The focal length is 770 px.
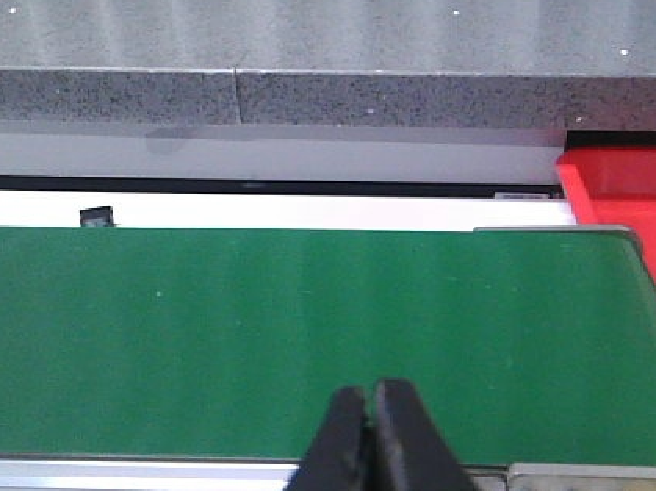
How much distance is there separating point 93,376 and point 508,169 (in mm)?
354

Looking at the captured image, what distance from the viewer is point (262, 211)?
547 millimetres

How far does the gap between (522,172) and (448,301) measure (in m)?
0.259

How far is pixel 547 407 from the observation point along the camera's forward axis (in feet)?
0.854

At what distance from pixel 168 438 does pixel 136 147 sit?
345mm

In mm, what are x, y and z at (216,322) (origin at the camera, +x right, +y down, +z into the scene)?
(-44, 31, 313)

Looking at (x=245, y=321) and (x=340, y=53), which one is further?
(x=340, y=53)

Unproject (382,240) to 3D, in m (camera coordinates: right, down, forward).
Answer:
(0.026, -0.003, 0.363)

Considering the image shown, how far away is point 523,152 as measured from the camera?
0.539 m

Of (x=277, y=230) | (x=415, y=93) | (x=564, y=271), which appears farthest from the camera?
(x=415, y=93)

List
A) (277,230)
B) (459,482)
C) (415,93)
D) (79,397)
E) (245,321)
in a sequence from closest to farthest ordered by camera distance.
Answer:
(459,482) < (79,397) < (245,321) < (277,230) < (415,93)

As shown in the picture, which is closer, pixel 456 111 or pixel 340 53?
pixel 456 111

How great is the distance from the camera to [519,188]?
0.558 m

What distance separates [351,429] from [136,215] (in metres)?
0.469

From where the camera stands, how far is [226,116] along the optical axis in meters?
0.532

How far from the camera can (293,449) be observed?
250 millimetres

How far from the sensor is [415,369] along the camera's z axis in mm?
281

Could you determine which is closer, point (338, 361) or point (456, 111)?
point (338, 361)

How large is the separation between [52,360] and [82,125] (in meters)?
0.296

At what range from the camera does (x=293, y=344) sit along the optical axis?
0.976ft

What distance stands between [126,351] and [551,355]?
161 millimetres

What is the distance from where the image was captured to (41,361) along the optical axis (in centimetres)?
29.6

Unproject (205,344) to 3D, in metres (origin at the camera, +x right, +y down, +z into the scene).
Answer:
(-0.047, 0.038, 0.300)
